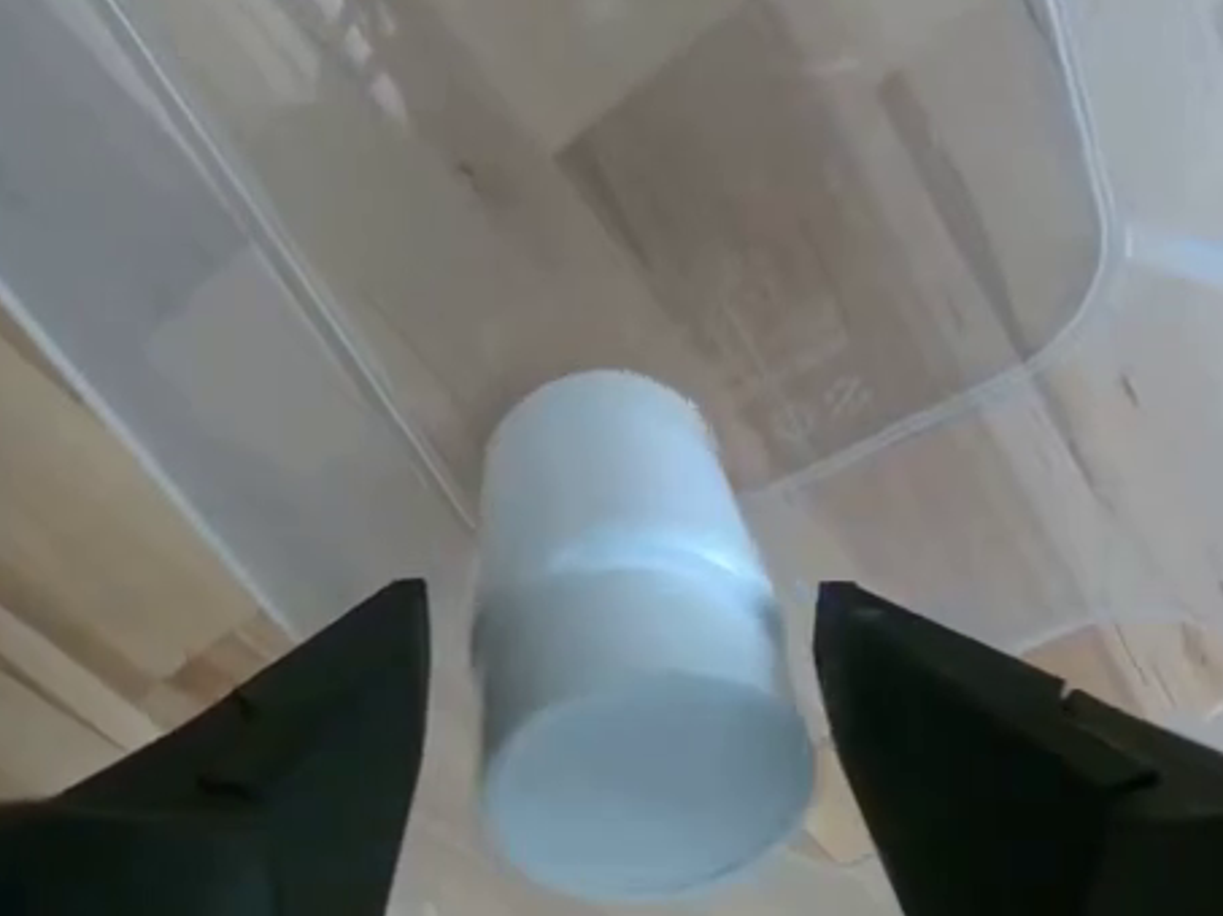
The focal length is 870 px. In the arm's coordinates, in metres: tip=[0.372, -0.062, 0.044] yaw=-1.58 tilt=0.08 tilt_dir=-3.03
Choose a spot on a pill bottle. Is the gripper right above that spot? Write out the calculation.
Pill bottle: pixel (635, 639)
Spot straight below the gripper: (638, 608)
Offset right in the picture ≈ -0.002 m
Offset up in the picture ≈ 0.009 m (measured in the arm's xy plane; from this camera angle, the point appears below the landing spot)
Picture right, in the arm's axes = (cos(yaw), sin(yaw)) = (cos(-1.58), sin(-1.58)) = (-0.009, -1.000)
Picture up, in the arm's axes = (-sin(yaw), cos(yaw)) = (1.000, -0.009)
Move = offset right × picture right + offset up × picture up = -0.002 × (-0.009, -1.000) + 0.009 × (1.000, -0.009) = (0.009, 0.002) m
Target = tip + move = (0.372, -0.062) + (0.009, 0.002) = (0.381, -0.060) m
Distance to move = √(0.009² + 0.002²) = 0.009 m
Lined up (within 0.02 m)? 0.009 < 0.02, so yes
